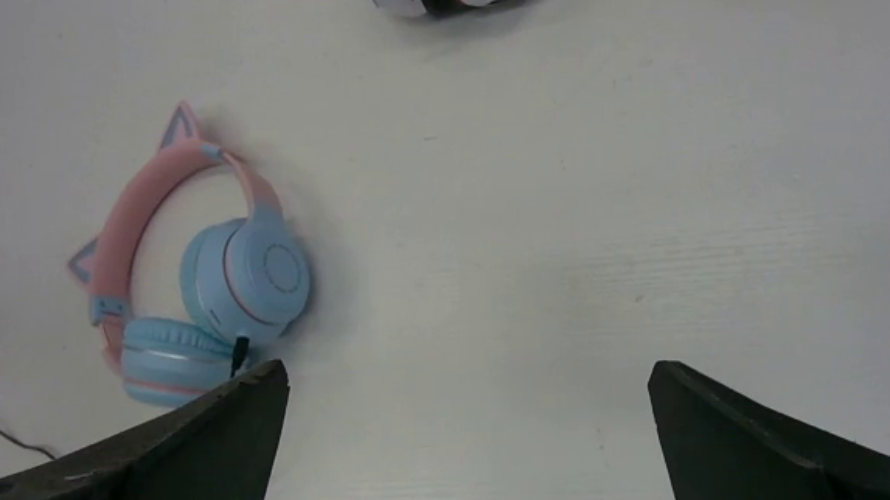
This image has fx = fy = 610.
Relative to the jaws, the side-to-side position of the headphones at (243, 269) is 14 cm left.
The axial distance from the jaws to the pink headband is 25 cm.
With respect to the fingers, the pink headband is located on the left.
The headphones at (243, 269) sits 38 cm from the camera.
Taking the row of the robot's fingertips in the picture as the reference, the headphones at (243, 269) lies above it.
